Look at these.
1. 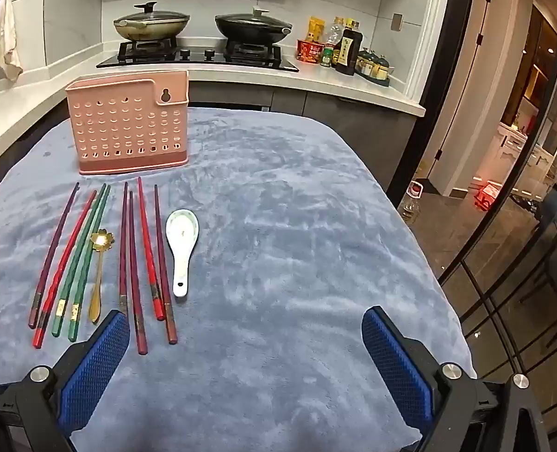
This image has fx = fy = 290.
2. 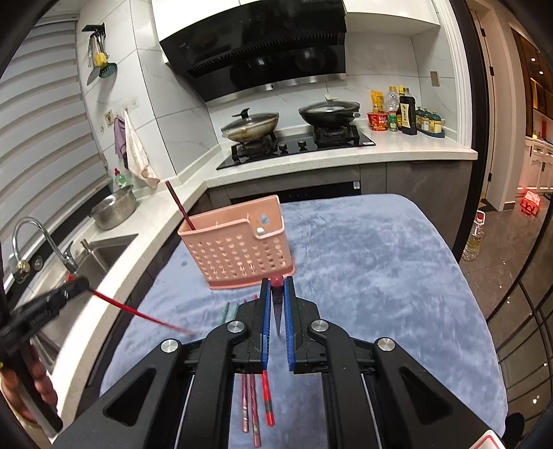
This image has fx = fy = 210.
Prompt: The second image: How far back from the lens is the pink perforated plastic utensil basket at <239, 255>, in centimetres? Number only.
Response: 37.9

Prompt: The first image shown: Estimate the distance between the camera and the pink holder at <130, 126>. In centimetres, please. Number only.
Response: 36.4

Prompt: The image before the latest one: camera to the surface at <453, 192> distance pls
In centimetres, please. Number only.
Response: 230.6

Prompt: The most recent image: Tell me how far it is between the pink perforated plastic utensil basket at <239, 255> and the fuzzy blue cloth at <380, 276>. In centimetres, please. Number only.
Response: 25.7

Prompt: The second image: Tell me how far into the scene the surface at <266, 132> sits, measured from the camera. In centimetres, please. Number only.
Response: 103.0

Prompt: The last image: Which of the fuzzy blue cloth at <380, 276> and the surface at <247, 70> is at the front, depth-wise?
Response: fuzzy blue cloth at <380, 276>

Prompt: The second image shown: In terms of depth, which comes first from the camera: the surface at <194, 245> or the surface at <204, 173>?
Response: surface at <194, 245>

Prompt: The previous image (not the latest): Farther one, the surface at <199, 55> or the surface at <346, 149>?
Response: surface at <199, 55>

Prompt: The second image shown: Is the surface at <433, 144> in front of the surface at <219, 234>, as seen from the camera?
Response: no

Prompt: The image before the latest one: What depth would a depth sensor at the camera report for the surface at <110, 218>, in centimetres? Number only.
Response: 32.2

